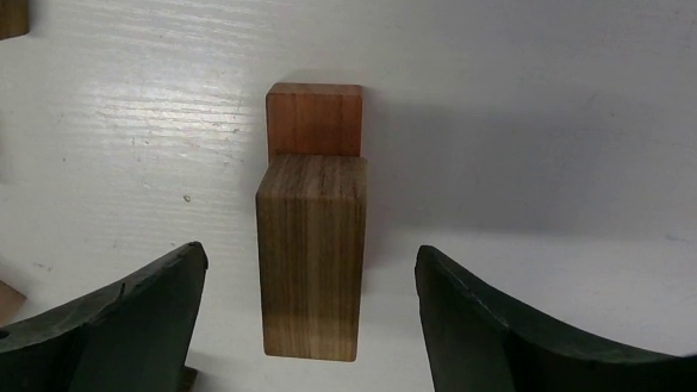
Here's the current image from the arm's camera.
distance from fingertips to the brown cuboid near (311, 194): 31 millimetres
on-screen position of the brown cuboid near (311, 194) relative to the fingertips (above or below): above
